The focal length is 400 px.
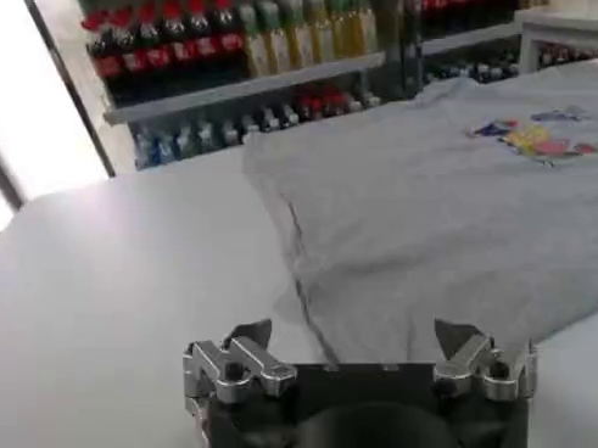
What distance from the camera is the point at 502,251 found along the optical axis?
289 mm

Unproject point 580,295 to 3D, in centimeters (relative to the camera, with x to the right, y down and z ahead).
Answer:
(17.8, 4.5, 23.9)

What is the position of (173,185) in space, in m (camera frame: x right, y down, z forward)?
(-0.153, -0.047, 0.509)

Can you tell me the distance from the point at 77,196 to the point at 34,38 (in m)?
1.534

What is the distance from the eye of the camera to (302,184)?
1.456 ft

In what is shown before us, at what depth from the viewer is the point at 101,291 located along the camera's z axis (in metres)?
0.347

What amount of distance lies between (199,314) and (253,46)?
3.680 ft

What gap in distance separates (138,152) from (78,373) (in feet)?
3.968

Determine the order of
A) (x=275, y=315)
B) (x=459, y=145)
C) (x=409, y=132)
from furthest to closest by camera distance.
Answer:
(x=409, y=132), (x=459, y=145), (x=275, y=315)

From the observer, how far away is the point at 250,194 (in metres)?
0.449

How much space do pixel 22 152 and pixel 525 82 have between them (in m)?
2.023

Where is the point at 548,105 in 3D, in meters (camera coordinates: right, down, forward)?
(0.336, -0.160, 0.515)

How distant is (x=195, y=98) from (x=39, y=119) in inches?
38.90

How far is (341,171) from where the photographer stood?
0.455m

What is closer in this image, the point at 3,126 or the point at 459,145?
the point at 459,145

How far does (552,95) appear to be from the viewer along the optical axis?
0.543m

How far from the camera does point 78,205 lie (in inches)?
20.11

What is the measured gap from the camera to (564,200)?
329 millimetres

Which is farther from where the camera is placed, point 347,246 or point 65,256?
point 65,256

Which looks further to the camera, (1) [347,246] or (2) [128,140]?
(2) [128,140]

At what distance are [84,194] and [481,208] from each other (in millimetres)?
479

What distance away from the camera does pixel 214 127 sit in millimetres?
1423

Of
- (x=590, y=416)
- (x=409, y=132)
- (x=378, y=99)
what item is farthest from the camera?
(x=378, y=99)
